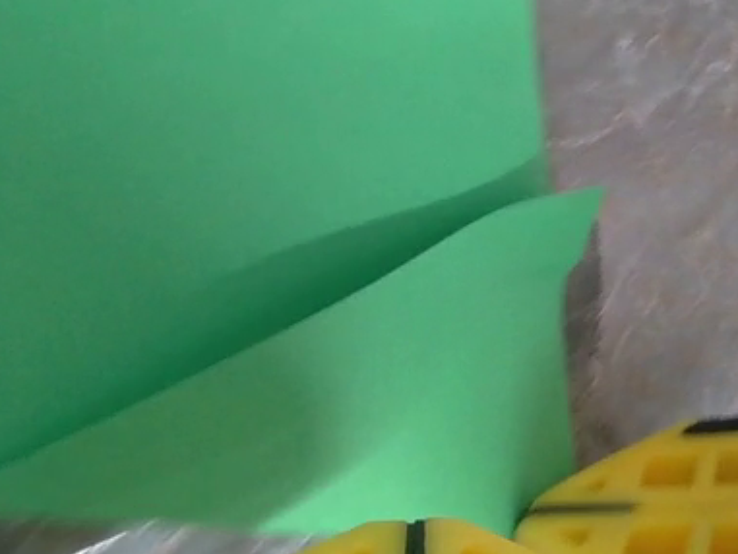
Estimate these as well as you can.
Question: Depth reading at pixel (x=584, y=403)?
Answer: Approximately 5.9 inches

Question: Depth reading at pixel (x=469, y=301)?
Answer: Approximately 4.8 inches

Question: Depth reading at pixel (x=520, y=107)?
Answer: Approximately 4.6 inches

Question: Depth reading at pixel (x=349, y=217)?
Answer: Approximately 4.1 inches

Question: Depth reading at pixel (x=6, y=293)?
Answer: Approximately 3.2 inches

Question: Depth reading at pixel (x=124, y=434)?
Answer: Approximately 3.6 inches

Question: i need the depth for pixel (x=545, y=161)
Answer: Approximately 4.9 inches

